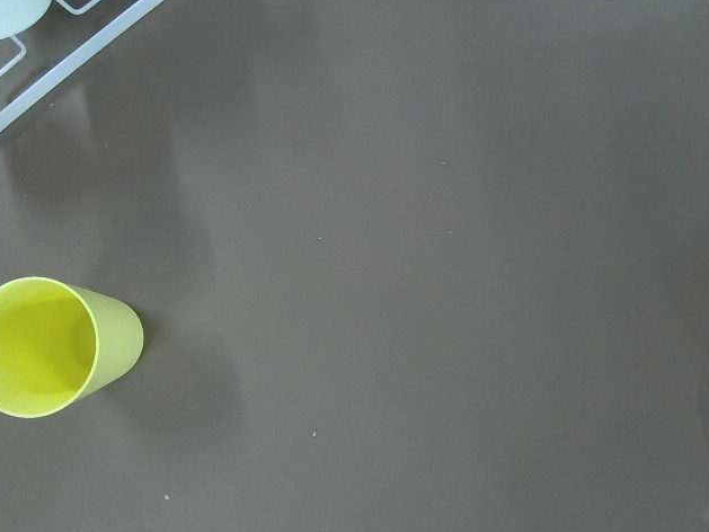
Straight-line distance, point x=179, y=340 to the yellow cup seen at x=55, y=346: 8 cm.
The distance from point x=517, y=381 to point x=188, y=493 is 23 cm.
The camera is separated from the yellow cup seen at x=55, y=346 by 33 cm.
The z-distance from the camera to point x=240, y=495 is 35 cm.
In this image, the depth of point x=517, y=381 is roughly 35 cm.
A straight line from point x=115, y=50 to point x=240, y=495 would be 32 cm long.
